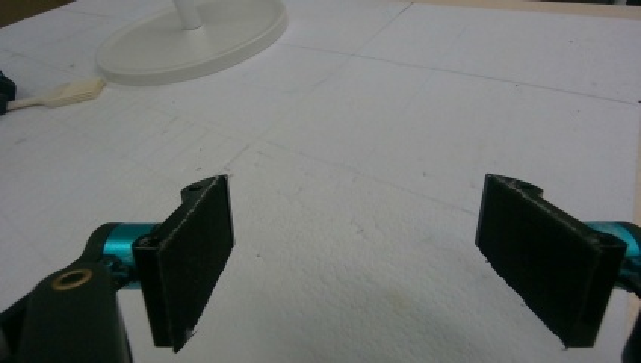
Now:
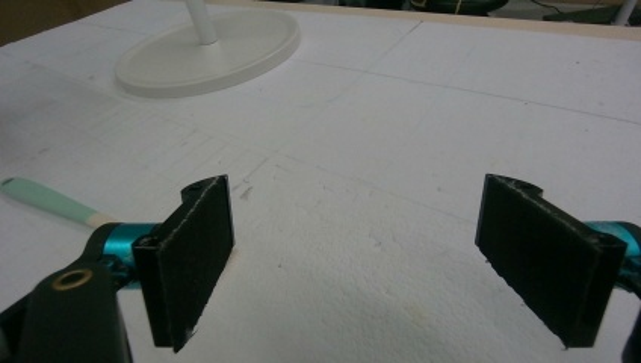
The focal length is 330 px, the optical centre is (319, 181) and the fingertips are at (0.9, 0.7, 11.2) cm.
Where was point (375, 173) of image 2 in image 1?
[359, 158]
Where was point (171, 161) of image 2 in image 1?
[151, 149]
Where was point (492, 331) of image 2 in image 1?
[474, 320]
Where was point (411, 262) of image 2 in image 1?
[394, 249]
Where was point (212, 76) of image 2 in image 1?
[195, 61]
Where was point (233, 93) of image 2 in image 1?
[217, 78]
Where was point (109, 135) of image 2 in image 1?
[88, 124]
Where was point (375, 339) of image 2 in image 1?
[354, 329]
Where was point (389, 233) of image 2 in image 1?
[371, 220]
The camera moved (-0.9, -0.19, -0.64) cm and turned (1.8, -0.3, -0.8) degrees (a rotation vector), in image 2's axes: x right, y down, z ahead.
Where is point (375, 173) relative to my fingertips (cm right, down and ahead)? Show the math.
Match in image 1: (359, 158)
Lens distortion: small
With the camera's turn undone = (359, 158) rotated by (-1.8, 0.3, 0.8) degrees = (361, 169)
Disparity in x = 361 - 375 = -14 px
Pixels from centre = 361 - 319 = 42 px
Depth = (focal length * move right - pixels from centre * move ahead) / disparity = (330 * (-0.9) - 42 * (-0.64)) / (-14) = (-297 - (-26.88)) / (-14) = -270.12 / (-14) = 19.3 cm
Right of the camera = (x - centre x) * depth / focal length = (375 - 319) * 19.3 / 330 = 3.3 cm
Down from the camera = (y - centre y) * depth / focal length = (173 - 181) * 19.3 / 330 = -0.5 cm
From the fingertips = (right, down, depth) - fingertips = (3.3, -0.5, 19.3) - (0.9, 0.7, 11.2) = (2.4, -1.2, 8.1) cm
Between the fingers? no
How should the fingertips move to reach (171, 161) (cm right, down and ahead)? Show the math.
Match in image 1: (151, 149)
Lens distortion: small
With the camera's turn undone = (151, 149) rotated by (-1.8, 0.3, 0.8) degrees = (154, 157)
Disparity in x = 154 - 171 = -17 px
Pixels from centre = 154 - 319 = -165 px
Depth = (focal length * move right - pixels from centre * move ahead) / disparity = (330 * (-0.9) - (-165) * (-0.64)) / (-17) = (-297 - 105.6) / (-17) = -402.6 / (-17) = 23.7 cm
Right of the camera = (x - centre x) * depth / focal length = (171 - 319) * 23.7 / 330 = -10.6 cm
Down from the camera = (y - centre y) * depth / focal length = (161 - 181) * 23.7 / 330 = -1.4 cm
From the fingertips = (right, down, depth) - fingertips = (-10.6, -1.4, 23.7) - (0.9, 0.7, 11.2) = (-11.5, -2.1, 12.5) cm
Between the fingers? no
